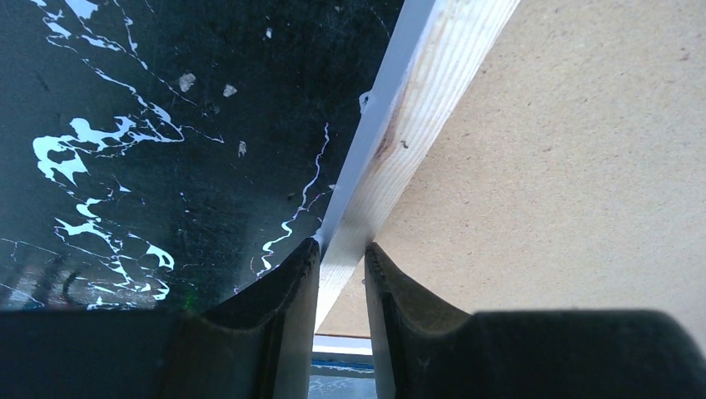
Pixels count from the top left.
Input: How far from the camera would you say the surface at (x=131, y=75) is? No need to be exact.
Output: Estimated at 10 centimeters.
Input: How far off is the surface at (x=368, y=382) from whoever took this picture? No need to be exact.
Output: About 46 centimeters.
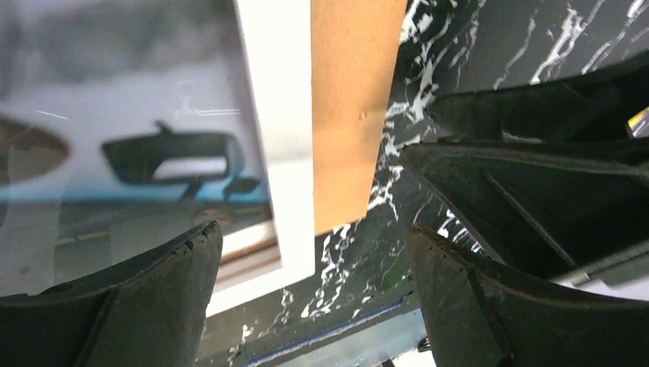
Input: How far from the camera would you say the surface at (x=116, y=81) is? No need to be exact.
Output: Estimated at 11 centimeters.
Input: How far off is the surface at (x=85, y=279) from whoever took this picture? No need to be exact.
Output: About 8 centimeters.
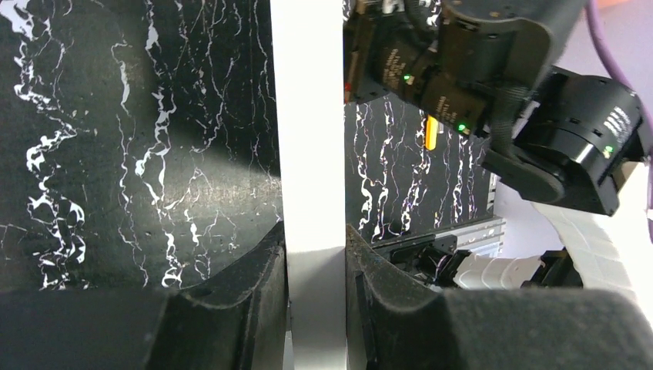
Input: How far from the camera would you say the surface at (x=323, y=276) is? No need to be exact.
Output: Estimated at 12 centimeters.
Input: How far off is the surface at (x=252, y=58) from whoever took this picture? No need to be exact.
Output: About 47 centimeters.
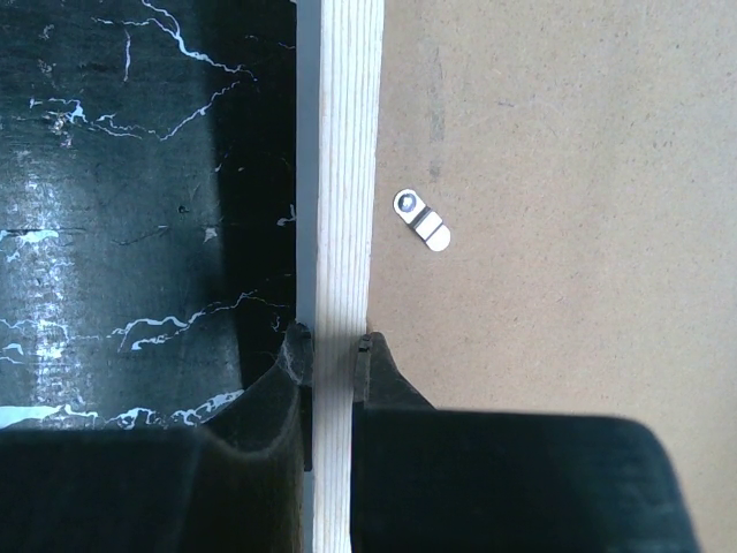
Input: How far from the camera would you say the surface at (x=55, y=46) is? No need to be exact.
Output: Estimated at 17 centimeters.
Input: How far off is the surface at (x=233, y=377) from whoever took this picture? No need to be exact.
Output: About 21 centimeters.
